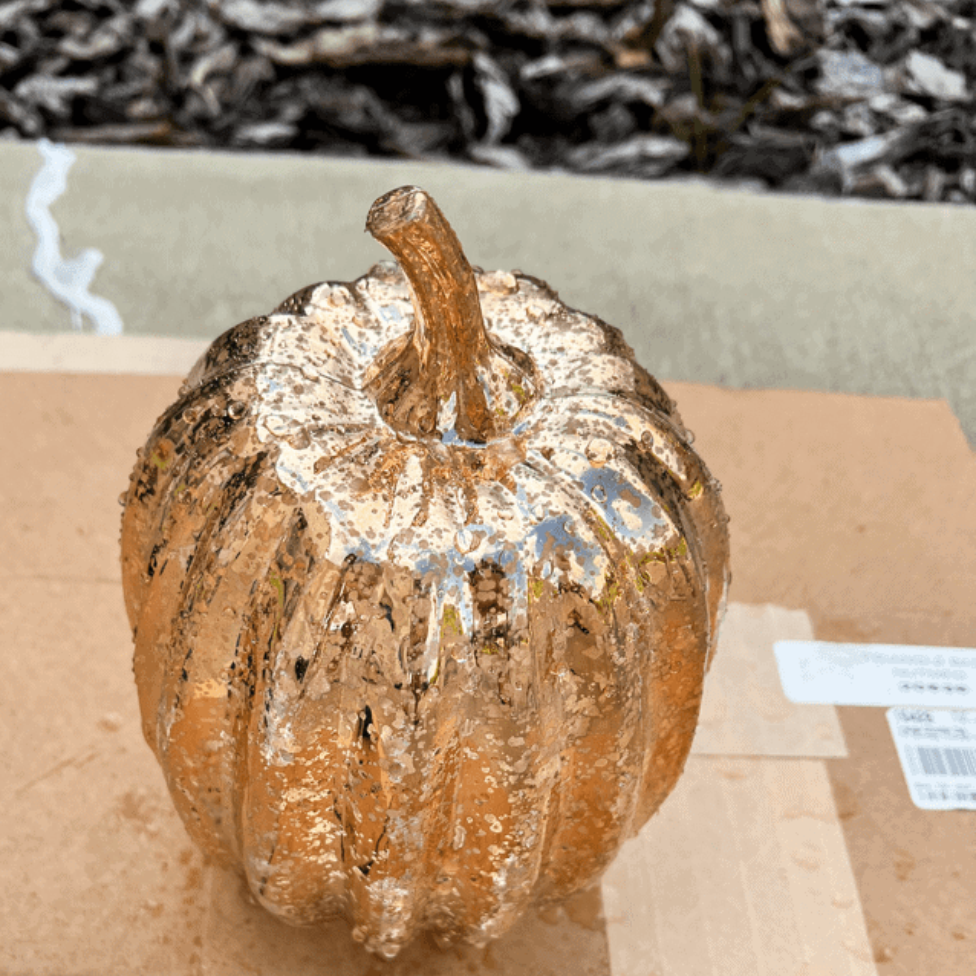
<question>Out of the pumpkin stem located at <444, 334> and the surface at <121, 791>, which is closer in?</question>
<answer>the pumpkin stem located at <444, 334></answer>
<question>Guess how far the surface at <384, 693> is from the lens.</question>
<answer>~18.5 in</answer>
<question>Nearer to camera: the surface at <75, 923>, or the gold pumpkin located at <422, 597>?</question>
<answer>the gold pumpkin located at <422, 597></answer>
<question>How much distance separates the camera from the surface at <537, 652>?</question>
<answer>~18.7 in</answer>
